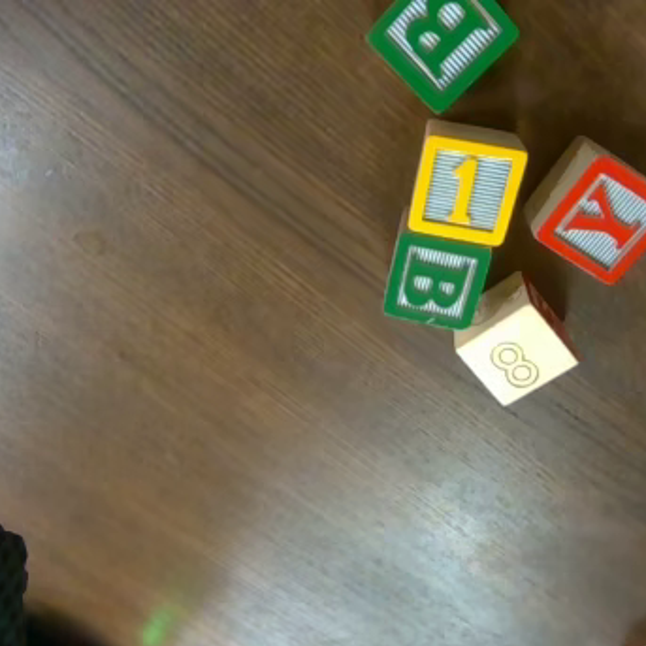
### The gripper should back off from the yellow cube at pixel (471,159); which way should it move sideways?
Left.

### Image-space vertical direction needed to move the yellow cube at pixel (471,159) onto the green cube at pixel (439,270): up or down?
Down.

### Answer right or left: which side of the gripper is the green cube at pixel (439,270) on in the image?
Right.

